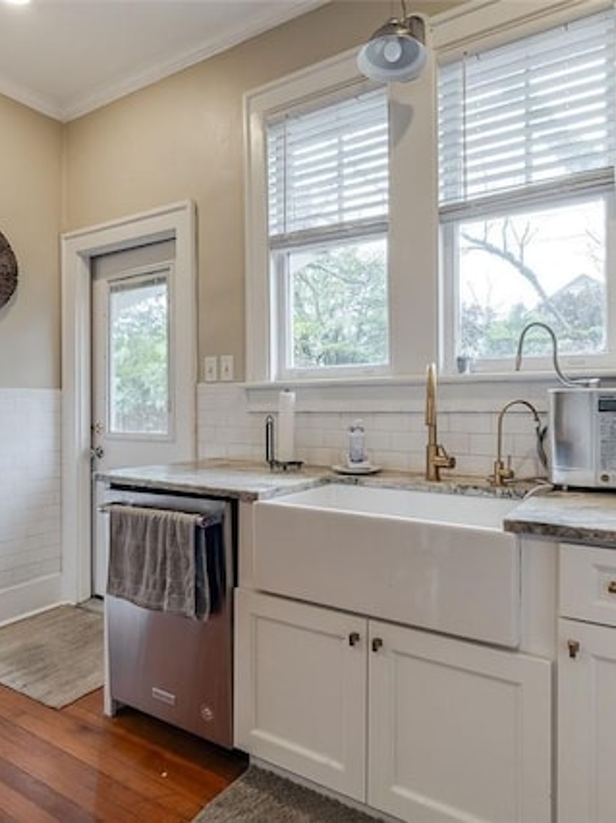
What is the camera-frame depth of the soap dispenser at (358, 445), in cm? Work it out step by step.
Opposite edges: (353, 421), (359, 466)
Physical size across the line of sight ≈ 17.4 cm
Apparent size = √((359 − 353)² + (466 − 421)²) = 45 px
Focal length ≈ 540 px
Depth = focal length × physical size ÷ apparent size = 540 × 17.4 ÷ 45 = 208.8 cm
